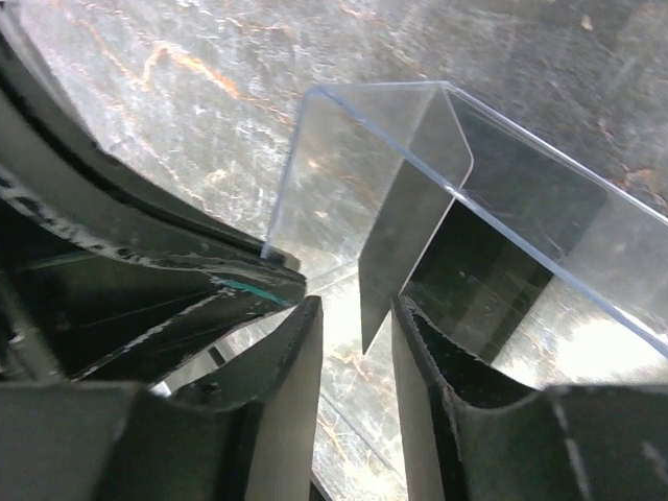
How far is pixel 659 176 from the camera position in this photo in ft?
0.391

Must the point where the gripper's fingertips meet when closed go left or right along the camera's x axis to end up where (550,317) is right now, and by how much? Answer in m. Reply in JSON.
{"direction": "right", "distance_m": 0.069}

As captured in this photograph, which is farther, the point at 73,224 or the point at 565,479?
the point at 73,224

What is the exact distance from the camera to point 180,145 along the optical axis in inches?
11.76

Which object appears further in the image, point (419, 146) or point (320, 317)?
point (419, 146)

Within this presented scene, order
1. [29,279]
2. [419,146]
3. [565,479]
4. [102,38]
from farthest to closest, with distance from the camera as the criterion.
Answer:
[102,38], [419,146], [29,279], [565,479]

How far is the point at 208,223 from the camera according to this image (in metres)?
0.139

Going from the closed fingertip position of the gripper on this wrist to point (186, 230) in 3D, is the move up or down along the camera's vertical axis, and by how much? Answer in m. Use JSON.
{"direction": "up", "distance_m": 0.023}

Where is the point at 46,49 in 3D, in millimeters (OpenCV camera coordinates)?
(-253, -177, 411)

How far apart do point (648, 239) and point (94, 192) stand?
14.7cm

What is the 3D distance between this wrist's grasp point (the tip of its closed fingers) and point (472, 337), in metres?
0.061

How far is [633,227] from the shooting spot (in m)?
0.127

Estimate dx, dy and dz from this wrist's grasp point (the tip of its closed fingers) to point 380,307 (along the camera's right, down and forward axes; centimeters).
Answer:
(1.5, 1.0, 6.6)

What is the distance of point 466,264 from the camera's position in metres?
0.172

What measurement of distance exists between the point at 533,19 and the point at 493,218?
0.063 m

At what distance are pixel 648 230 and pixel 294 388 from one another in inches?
4.39

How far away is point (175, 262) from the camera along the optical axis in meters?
0.118

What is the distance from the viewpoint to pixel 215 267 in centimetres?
13.1

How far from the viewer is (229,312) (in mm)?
155

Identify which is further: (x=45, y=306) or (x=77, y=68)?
(x=77, y=68)

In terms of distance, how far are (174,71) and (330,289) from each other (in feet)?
0.537

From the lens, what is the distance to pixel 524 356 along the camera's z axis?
166mm

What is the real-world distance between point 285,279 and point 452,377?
0.087m

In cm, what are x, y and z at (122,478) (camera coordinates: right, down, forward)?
(-1.5, 1.6, 3.2)

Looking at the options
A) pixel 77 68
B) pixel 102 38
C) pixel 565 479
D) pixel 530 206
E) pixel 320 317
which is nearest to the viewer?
pixel 565 479

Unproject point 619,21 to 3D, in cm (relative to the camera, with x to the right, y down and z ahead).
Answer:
(7.6, -6.1, 11.5)

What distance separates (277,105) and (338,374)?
0.147 meters
